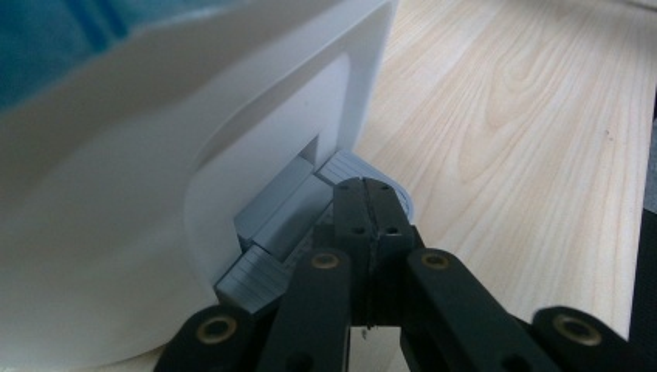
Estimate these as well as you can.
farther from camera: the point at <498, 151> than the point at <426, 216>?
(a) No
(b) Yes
b
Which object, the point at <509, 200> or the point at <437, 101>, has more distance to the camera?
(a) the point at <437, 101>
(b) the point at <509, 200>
a
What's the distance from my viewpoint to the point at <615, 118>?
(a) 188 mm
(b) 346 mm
a
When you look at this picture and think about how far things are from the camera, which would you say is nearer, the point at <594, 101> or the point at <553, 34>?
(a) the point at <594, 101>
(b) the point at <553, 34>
a
